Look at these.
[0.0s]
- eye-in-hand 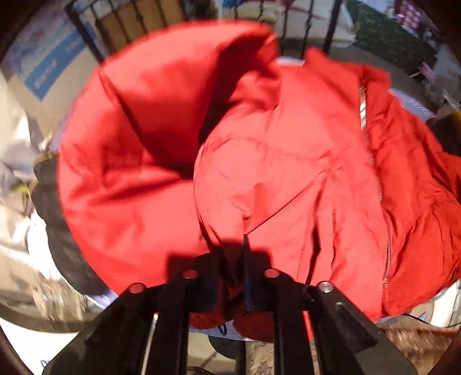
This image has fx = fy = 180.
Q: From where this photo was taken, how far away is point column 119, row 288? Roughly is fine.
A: Its depth is about 10 centimeters.
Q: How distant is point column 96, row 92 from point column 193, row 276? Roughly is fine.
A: 15 centimeters or so.
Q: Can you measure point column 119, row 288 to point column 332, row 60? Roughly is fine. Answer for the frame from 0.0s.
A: I'd say 52 centimeters.
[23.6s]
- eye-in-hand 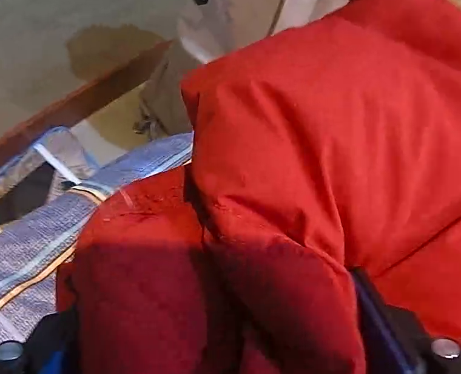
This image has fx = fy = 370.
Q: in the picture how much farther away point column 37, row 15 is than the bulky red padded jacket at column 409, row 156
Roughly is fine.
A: 94 centimeters.
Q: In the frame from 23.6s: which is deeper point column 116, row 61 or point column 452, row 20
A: My answer is point column 116, row 61.
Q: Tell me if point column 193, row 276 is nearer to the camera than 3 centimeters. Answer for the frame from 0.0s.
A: no
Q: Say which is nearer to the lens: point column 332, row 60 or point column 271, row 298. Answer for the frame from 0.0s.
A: Point column 271, row 298, it seems.
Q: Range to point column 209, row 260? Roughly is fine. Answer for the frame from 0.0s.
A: It's roughly 9 centimeters from the lens.
